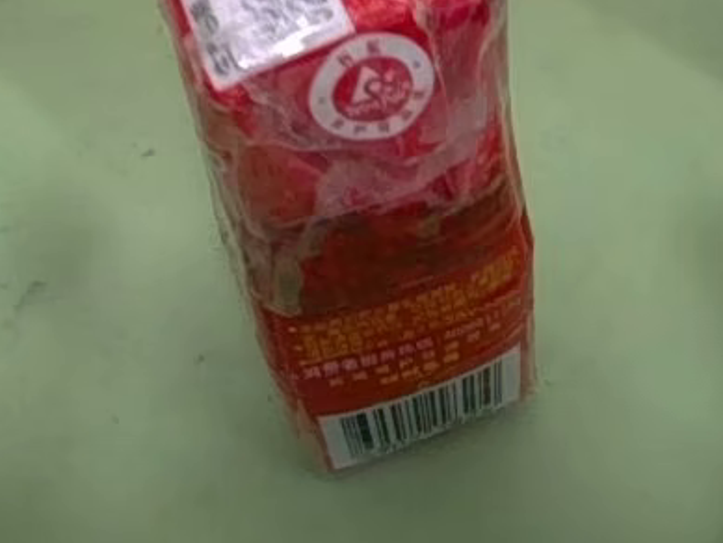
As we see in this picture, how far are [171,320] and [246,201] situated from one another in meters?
0.08

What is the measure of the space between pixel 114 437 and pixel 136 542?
1.6 centimetres

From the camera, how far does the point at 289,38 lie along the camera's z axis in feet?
0.33

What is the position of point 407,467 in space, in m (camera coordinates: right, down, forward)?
(0.006, 0.028, 0.177)

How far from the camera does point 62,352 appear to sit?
186 millimetres

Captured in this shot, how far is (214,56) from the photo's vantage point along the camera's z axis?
0.336 ft

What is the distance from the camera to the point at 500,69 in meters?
0.12

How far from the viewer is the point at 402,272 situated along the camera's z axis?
131 mm

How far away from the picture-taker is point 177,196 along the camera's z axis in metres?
0.20

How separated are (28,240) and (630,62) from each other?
111 mm

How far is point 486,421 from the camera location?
182mm

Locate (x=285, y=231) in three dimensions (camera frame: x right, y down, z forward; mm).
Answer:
(-8, -4, 118)

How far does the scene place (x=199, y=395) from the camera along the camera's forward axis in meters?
0.18

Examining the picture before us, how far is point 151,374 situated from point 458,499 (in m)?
0.05

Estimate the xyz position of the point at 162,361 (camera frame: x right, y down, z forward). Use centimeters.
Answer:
(-3.1, 1.3, 18.5)

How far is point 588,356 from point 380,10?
98 millimetres

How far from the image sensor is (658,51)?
22.1 centimetres
